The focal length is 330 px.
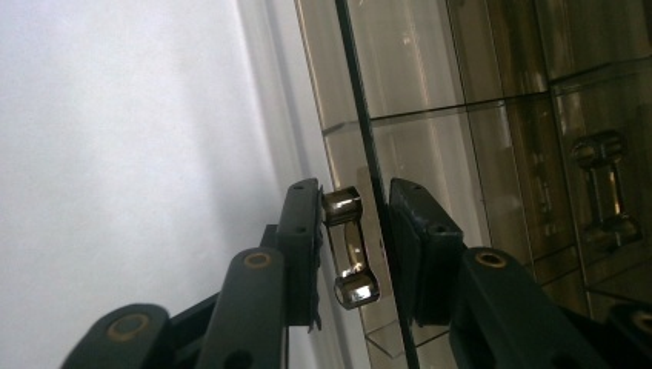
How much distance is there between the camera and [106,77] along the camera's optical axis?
103 mm

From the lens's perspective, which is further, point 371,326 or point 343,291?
point 371,326

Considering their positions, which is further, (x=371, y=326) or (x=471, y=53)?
(x=471, y=53)

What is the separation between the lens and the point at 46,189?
98 mm

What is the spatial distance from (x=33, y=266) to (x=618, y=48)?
0.177 metres

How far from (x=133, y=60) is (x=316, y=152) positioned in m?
0.065

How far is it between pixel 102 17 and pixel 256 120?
2.20 inches

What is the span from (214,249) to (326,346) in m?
0.049

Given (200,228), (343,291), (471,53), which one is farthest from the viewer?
(471,53)

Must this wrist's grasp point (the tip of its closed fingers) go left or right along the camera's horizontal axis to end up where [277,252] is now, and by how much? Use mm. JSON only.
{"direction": "left", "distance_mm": 19}

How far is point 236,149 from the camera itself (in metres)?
0.115

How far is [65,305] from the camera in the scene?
99 mm

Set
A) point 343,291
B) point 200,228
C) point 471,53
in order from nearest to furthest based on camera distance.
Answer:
point 343,291
point 200,228
point 471,53

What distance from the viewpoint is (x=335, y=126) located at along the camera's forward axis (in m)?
0.108

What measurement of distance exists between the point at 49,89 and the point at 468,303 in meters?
0.126

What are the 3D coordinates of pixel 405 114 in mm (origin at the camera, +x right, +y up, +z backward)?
(30, 27, -125)

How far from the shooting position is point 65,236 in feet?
0.327

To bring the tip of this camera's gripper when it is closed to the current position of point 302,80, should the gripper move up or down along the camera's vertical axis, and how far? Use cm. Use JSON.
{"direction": "up", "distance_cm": 4.2}

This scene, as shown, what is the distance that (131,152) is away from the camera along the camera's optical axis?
0.105 m

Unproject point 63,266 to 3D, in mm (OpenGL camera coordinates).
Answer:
(-78, -24, -99)

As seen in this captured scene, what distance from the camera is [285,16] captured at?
11.0 centimetres

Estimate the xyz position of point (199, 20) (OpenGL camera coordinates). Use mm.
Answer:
(-42, 56, -112)

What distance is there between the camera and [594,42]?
0.314 feet

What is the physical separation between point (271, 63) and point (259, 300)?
0.294 feet

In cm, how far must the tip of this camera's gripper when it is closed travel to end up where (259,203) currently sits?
3.2

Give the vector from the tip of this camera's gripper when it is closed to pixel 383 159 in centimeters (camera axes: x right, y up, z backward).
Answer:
(1.2, 1.8, -0.6)

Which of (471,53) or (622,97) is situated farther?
(471,53)
